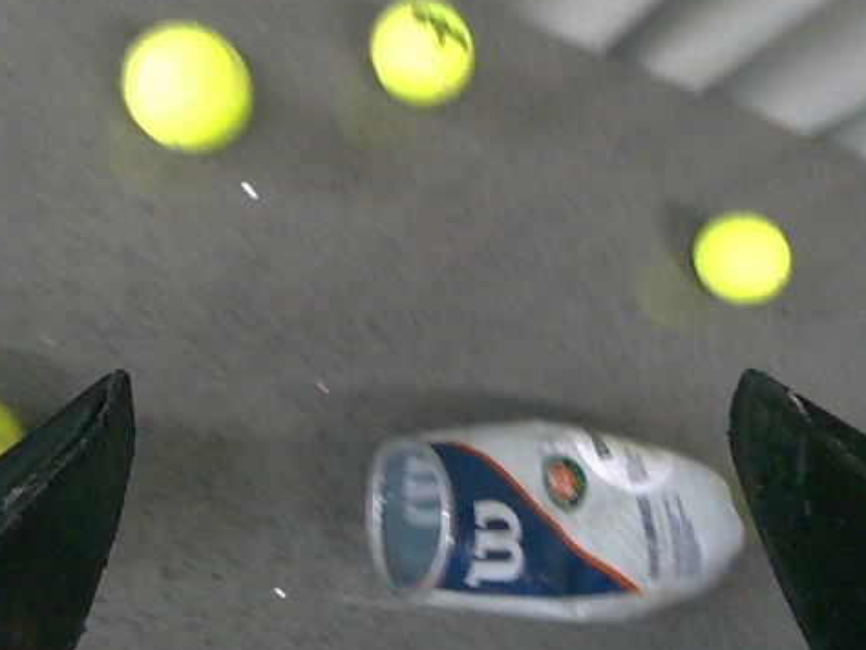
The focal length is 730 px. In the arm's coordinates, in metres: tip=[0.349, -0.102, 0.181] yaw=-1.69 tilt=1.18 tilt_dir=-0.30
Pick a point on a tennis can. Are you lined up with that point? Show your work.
Tennis can: pixel (556, 519)
Where the gripper would land if it went straight down: (97, 637)
Offset right in the image: about 0.185 m
Offset up in the image: about 0.052 m
Image right, in the arm's axes = (cos(yaw), sin(yaw)) = (cos(-1.69), sin(-1.69)) = (-0.119, -0.993)
Image up, in the arm's axes = (-sin(yaw), cos(yaw)) = (0.993, -0.119)
Move = offset right * image right + offset up * image up = 0.185 * (-0.119, -0.993) + 0.052 * (0.993, -0.119) = (0.030, -0.190) m
Goal = tip + move = (0.349, -0.102) + (0.030, -0.190) = (0.379, -0.292) m
Distance to move = sqrt(0.030^2 + (-0.190)^2) = 0.192 m
Lined up (within 0.02 m)? 0.192 >= 0.02, so no
